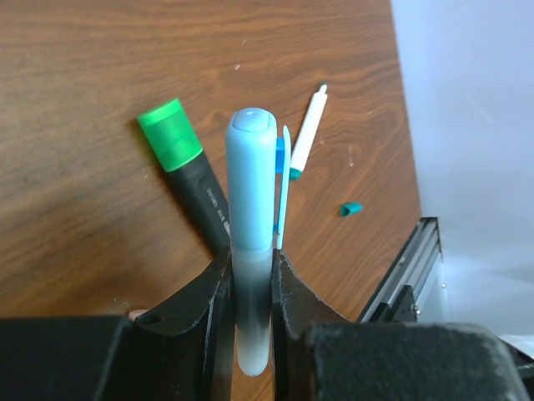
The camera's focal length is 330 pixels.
Judging sizes from this photo as if everything were the same distance away, would you overestimate or underestimate the size of the translucent barrel at 250,217 relative to the small teal cap at 350,208?
A) overestimate
B) underestimate
A
After turning the printed photo 360 degrees, which side of the small teal cap at 350,208 is the green-capped black marker at 188,175 on, right or left?
A) left
B) right
A
In the OpenGL convention, where the camera looks down the negative z axis, which object has the more negative z value, the green-capped black marker at 188,175 or the small teal cap at 350,208?
A) the green-capped black marker
B) the small teal cap
B
Suppose the translucent barrel at 250,217 stays put and the small teal cap at 350,208 is blown away from it. Would the small teal cap at 350,208 drift to the right in the photo?
A) no
B) yes
B
